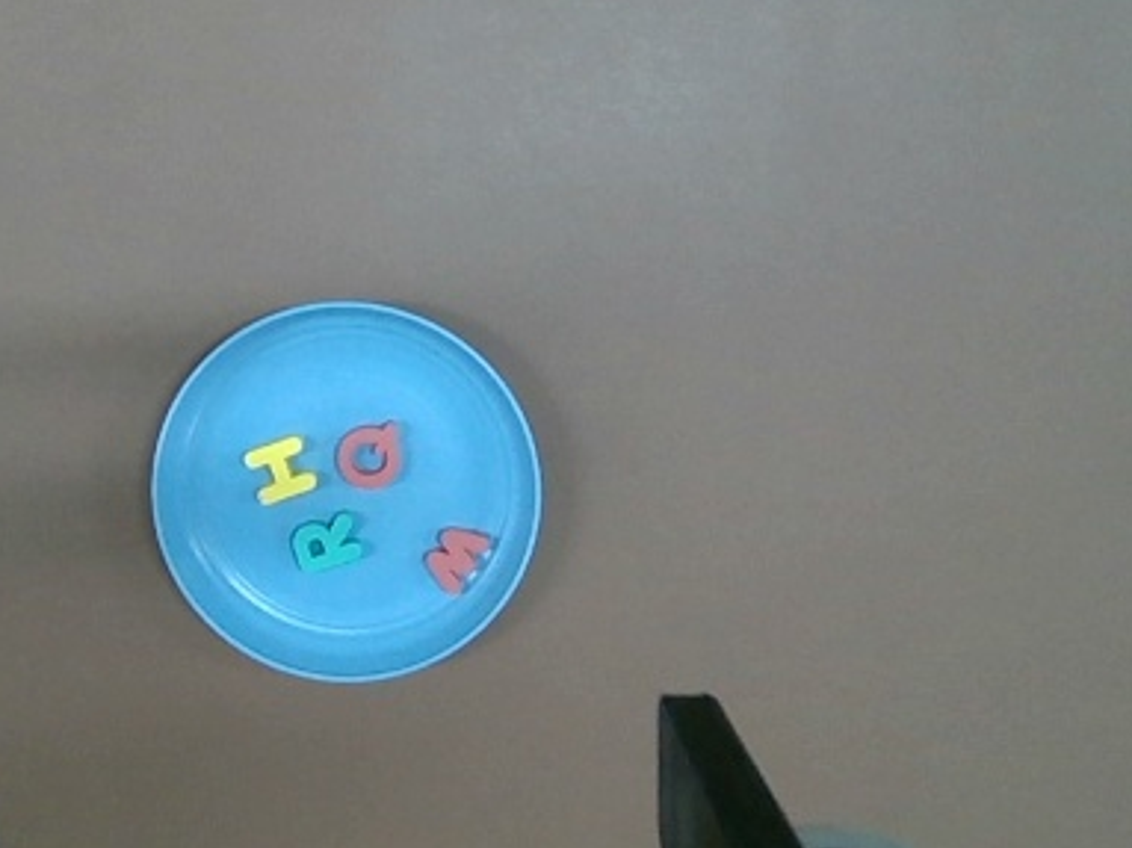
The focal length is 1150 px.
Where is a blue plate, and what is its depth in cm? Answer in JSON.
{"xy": [344, 483], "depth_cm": 59.7}
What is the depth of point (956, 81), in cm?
57.5
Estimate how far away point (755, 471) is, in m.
0.598
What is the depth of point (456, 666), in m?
0.612
